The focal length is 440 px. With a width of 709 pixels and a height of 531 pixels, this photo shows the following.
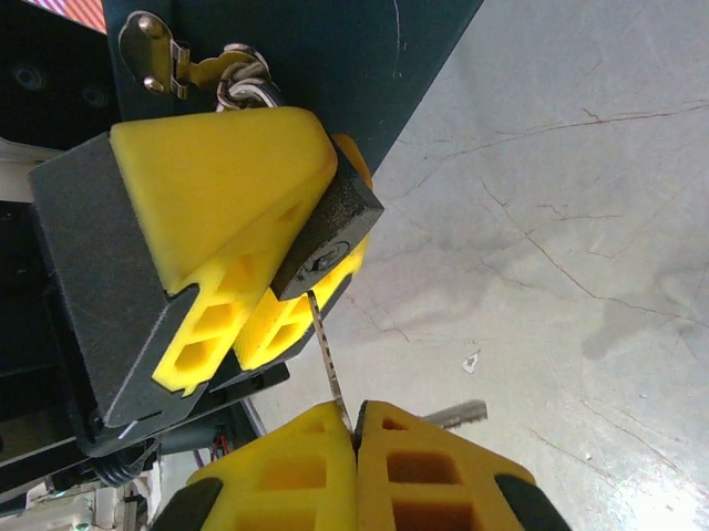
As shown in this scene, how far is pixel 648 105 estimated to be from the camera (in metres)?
0.115

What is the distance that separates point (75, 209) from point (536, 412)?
5.54 inches

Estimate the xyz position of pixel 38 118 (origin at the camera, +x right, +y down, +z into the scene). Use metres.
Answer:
(-0.088, -0.042, 0.121)

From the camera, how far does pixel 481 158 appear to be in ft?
0.538

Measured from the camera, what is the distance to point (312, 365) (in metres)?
0.282

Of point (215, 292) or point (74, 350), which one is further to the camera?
point (74, 350)

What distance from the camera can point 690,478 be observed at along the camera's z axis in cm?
10.5

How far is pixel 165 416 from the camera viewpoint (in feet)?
0.330

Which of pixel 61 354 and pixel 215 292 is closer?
pixel 215 292

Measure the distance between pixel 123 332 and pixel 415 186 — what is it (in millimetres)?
147

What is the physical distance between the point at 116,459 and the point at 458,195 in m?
0.153

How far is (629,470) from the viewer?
11.7 centimetres

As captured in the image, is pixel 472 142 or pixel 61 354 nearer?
pixel 61 354

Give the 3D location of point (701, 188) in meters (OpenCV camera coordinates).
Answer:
(0.085, -0.019, 0.104)

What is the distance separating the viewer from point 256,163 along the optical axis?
0.250ft

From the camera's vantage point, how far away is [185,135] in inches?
2.98

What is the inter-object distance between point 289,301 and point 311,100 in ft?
0.157
